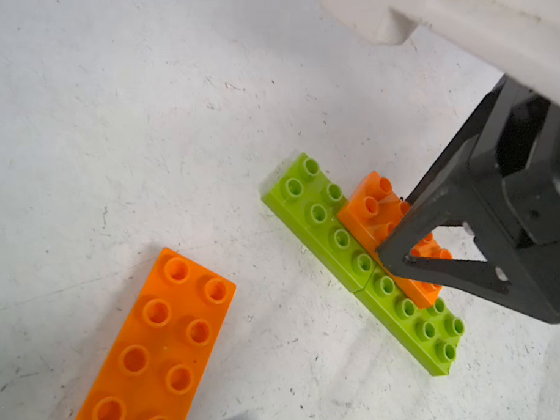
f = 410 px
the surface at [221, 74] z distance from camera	20.7 cm.
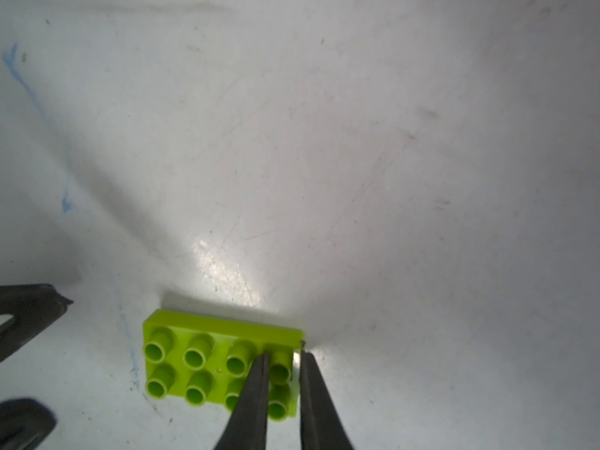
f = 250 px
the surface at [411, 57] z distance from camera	7.9 cm.
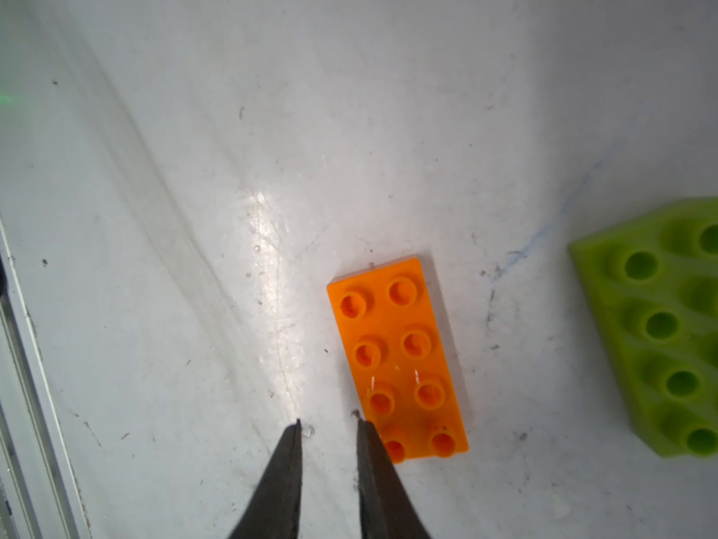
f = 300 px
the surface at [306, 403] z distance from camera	12.0 cm.
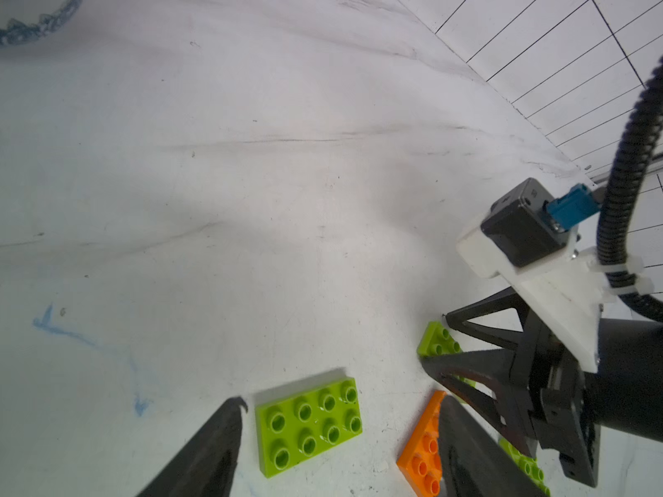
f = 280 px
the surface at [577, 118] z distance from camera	53.1 cm.
